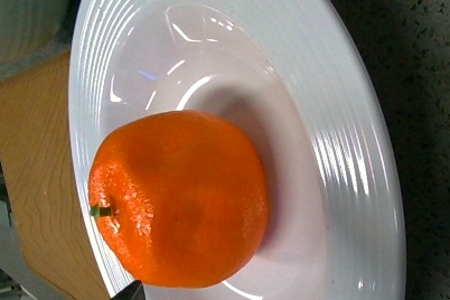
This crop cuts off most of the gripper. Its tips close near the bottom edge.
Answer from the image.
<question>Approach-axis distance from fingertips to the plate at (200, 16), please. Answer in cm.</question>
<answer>Looks like 10.6 cm.</answer>
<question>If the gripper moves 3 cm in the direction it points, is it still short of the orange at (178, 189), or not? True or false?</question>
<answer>True</answer>
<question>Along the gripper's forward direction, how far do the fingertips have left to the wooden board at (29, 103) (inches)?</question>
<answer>It's 11.6 in.</answer>
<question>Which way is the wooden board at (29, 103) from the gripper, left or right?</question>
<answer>For the wooden board at (29, 103), it's left.</answer>
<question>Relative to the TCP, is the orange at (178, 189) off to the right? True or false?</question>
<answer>False</answer>
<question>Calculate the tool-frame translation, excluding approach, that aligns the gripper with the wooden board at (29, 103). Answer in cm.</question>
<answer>You'd move 22.9 cm to the left and 5.6 cm down.</answer>
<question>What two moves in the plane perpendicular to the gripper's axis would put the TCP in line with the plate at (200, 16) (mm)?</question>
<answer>In the tool frame, pointing the fingers straight at the plate at (200, 16) calls for a shift of 40 mm to the left and 43 mm up.</answer>
